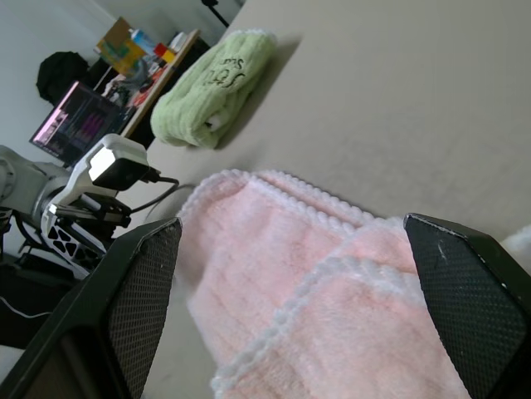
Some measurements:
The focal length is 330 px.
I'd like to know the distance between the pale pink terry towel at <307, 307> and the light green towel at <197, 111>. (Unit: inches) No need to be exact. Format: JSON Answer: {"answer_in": 10}
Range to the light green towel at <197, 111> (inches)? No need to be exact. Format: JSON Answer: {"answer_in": 14}
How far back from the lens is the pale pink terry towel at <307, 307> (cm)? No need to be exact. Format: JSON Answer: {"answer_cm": 16}
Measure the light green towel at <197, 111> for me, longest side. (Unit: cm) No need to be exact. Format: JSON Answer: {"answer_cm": 17}
